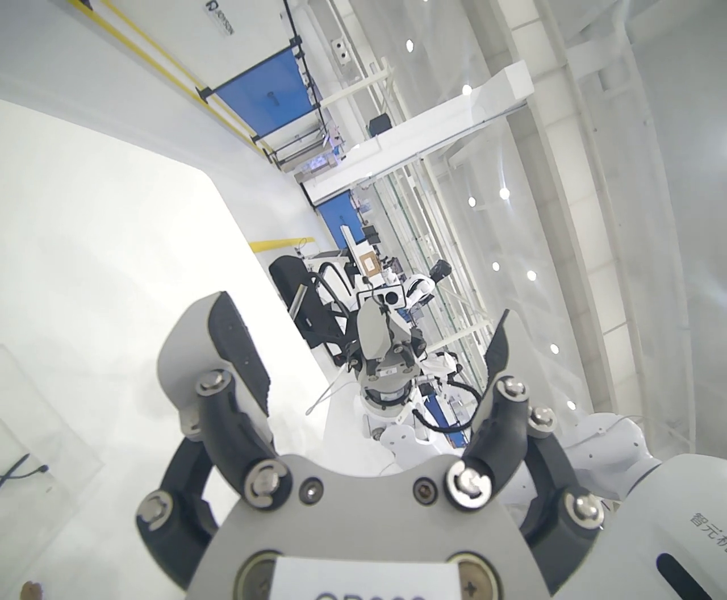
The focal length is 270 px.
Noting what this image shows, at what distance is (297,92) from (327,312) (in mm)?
2908

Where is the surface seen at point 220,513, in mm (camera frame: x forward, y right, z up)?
(250, -145, -206)

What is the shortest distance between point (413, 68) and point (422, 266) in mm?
3576

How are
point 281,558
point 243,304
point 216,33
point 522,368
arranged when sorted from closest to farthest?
point 281,558, point 522,368, point 243,304, point 216,33

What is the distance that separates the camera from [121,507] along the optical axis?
0.182m

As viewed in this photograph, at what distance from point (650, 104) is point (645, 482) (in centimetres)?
385.2

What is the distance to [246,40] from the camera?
2.097m

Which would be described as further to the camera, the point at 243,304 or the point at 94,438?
the point at 243,304

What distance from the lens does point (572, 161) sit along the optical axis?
339.7 cm

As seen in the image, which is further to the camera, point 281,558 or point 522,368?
point 522,368

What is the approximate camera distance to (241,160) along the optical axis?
290.2 centimetres

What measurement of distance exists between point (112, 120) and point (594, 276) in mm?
5167

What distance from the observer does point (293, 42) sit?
232.8 centimetres

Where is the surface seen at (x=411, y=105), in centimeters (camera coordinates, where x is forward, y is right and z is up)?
(469.4, 72.6, 343.0)

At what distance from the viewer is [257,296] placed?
547 millimetres

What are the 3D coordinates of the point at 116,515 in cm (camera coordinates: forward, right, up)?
(17.7, -18.3, -15.5)

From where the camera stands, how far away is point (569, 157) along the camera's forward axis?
11.115 feet

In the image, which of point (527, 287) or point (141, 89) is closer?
point (141, 89)

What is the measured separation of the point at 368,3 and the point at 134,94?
4.676 metres

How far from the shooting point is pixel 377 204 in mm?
5789

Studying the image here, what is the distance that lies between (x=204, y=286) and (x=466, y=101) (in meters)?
4.955

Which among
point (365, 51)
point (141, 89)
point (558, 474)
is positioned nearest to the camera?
point (558, 474)

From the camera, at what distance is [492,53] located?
364.8 cm
